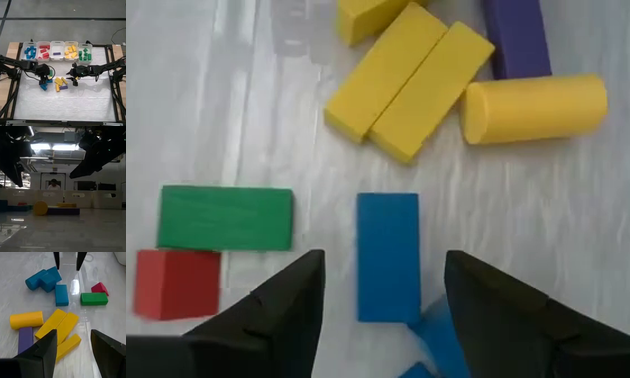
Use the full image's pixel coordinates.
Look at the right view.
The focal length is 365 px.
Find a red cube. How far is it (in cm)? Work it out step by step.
Pixel: (178, 285)
Opposite edges: (134, 283), (220, 287)
Span in pixels = sqrt((220 - 134)**2 + (287 - 283)**2) = 86 px
Actual span ~ 3.8 cm
Depth = focal length * actual span / span in pixels = 365 * 3.8 / 86 = 16.1 cm
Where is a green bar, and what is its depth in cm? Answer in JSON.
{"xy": [227, 219], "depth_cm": 16.7}
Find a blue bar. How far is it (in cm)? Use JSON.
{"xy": [388, 258], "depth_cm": 16.9}
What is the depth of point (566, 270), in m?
0.187
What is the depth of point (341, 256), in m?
0.182
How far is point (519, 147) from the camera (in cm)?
19.4
